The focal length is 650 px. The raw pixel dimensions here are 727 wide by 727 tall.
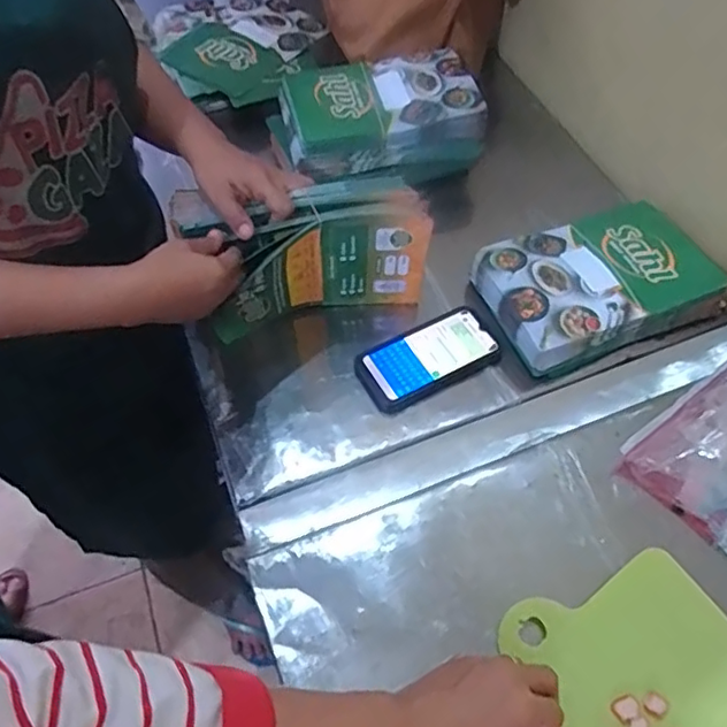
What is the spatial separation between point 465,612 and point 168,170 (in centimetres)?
73.7

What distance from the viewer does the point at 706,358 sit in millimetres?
689

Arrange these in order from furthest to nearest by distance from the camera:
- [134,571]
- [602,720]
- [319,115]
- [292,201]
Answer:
[134,571], [319,115], [292,201], [602,720]

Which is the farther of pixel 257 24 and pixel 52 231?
pixel 257 24

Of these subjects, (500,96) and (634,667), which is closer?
(634,667)

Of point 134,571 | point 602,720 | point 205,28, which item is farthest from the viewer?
point 134,571

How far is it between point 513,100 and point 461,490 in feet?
2.55

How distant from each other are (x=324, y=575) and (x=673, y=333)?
1.645ft

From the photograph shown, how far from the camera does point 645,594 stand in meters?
0.50

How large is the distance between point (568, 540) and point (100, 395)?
1.724 feet

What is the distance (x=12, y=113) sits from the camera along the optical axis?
503 millimetres

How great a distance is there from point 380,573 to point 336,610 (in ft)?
0.15

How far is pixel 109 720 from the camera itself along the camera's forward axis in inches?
12.27

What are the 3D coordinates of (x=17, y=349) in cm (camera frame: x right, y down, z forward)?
(-34.1, -1.4, 64.6)

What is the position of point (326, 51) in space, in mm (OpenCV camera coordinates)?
(-60, -498, 1044)

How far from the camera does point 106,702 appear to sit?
318 millimetres

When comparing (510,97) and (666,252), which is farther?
(510,97)

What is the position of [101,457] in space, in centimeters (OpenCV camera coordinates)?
(-33.1, 11.9, 82.8)

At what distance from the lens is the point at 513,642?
497mm

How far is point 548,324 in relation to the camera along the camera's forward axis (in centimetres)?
69.9

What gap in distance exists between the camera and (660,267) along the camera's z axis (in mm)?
746

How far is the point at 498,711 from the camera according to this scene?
394 mm

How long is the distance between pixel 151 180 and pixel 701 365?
0.75m
